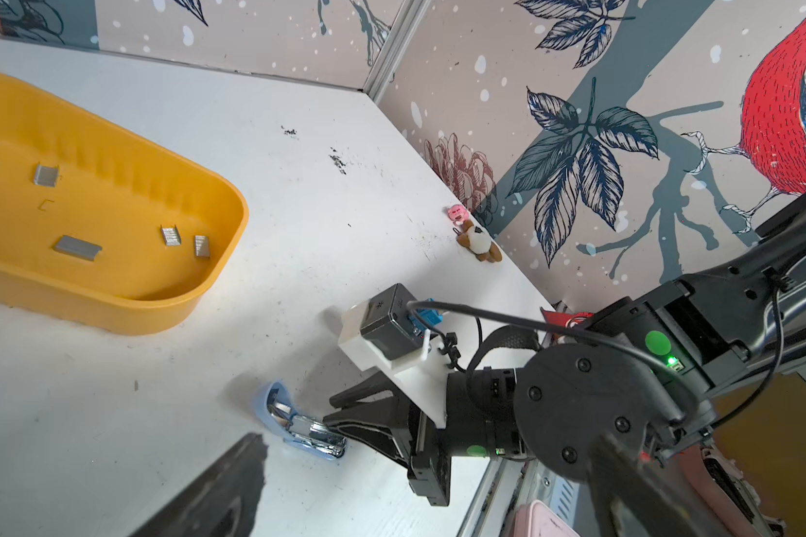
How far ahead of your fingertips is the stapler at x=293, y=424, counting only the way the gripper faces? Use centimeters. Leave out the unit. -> 14.0
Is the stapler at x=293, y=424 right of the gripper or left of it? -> left
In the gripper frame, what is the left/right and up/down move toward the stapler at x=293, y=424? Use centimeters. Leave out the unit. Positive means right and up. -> (-11.5, -16.7)
